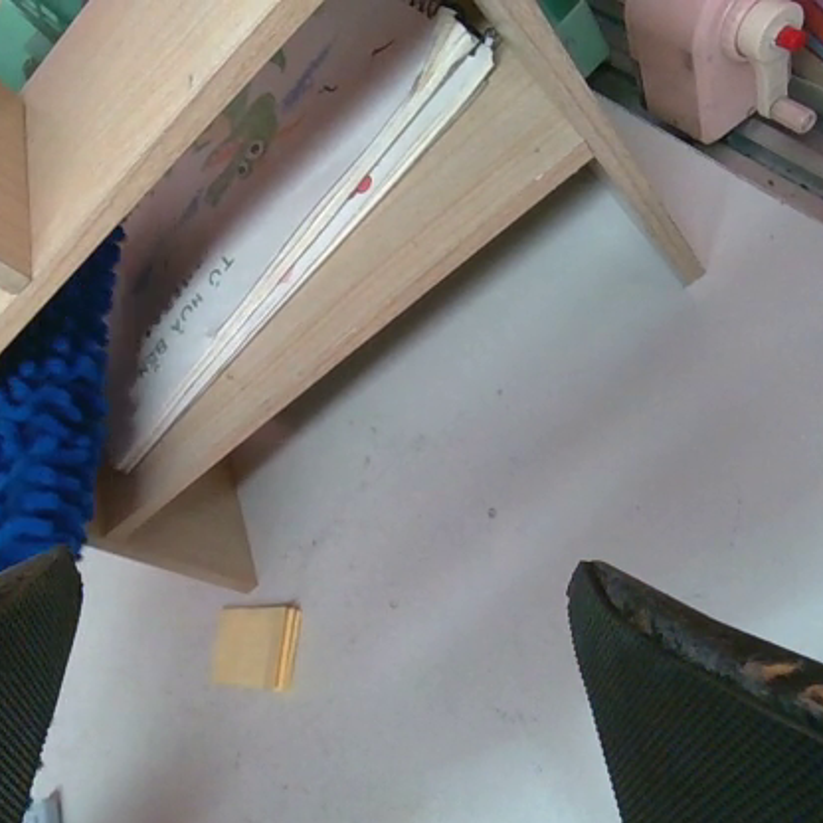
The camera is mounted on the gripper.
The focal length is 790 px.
<question>Am I, at my fingertips, closer than 580mm to the bookshelf at 24,177?
[1] Yes
[2] No</question>
<answer>[1] Yes</answer>
<question>Find the left/right offset of the spiral-bound notebook at 341,113 relative to the tips of the gripper. Roughly is fine.</question>
<answer>3mm right</answer>
<question>How far must I push the gripper forward so the fingertips line up with the spiral-bound notebook at 341,113?
[1] 295mm
[2] 139mm</question>
<answer>[1] 295mm</answer>
